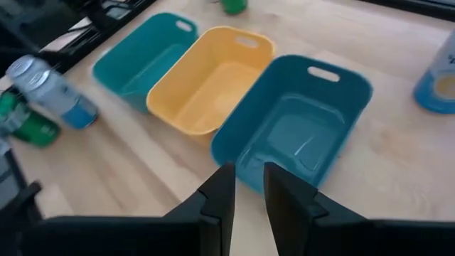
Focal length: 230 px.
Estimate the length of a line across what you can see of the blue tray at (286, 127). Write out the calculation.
Real span ~ 20.6 cm
Edges: (249, 185), (333, 65)
Apparent span = sqrt((333 - 249)**2 + (185 - 65)**2) = 146 px
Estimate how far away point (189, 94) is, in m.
0.447
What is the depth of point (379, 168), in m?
0.311
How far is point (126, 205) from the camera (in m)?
0.371
